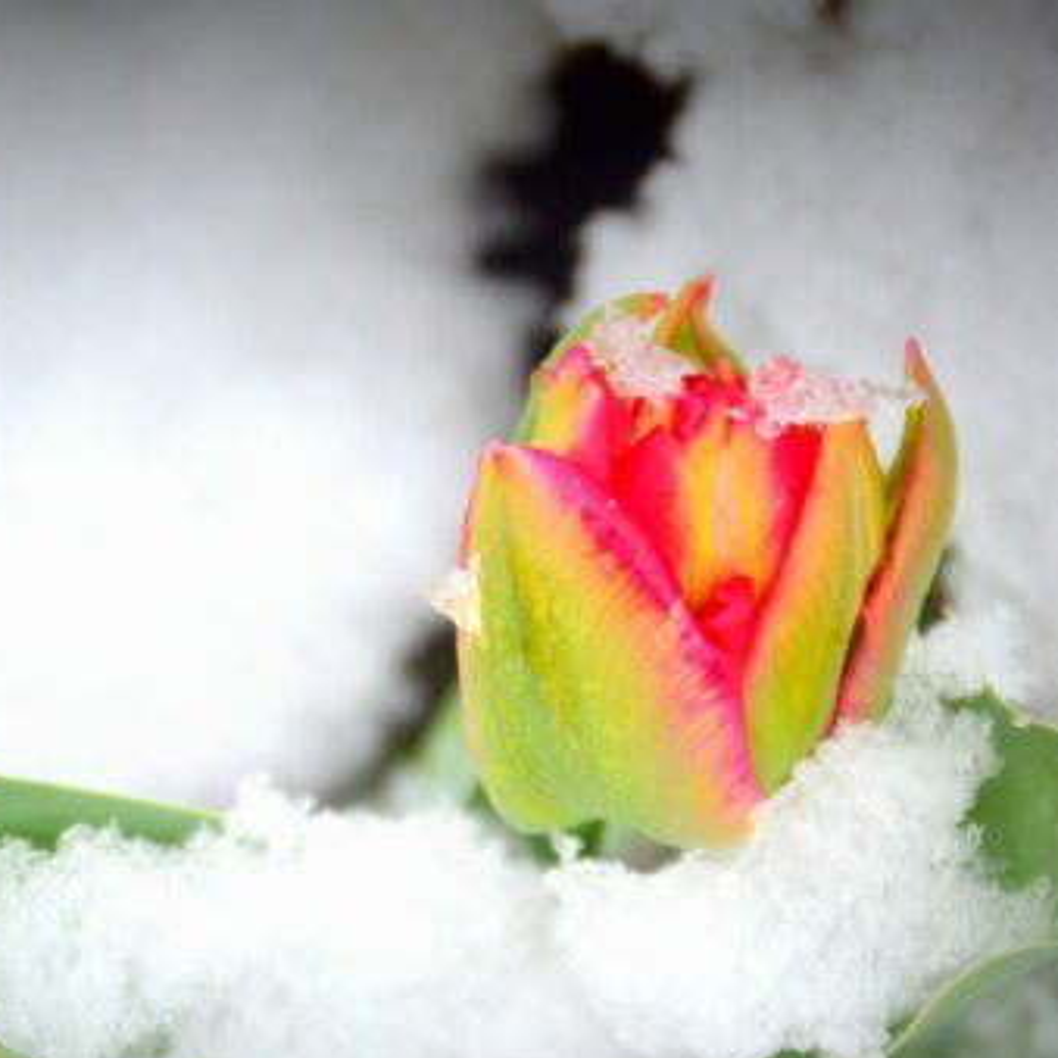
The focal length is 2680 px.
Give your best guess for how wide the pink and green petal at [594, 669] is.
~2 cm
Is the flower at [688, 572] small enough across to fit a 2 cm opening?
nope
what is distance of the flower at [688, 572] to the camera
~23 cm
